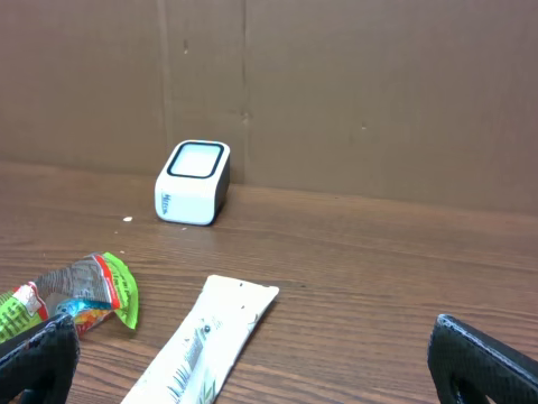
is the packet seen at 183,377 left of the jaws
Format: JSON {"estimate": true}
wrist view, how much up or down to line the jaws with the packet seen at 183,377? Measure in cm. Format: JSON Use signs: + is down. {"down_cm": 13.6}
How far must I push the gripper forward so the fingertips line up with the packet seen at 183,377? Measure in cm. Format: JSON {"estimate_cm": 9.8}
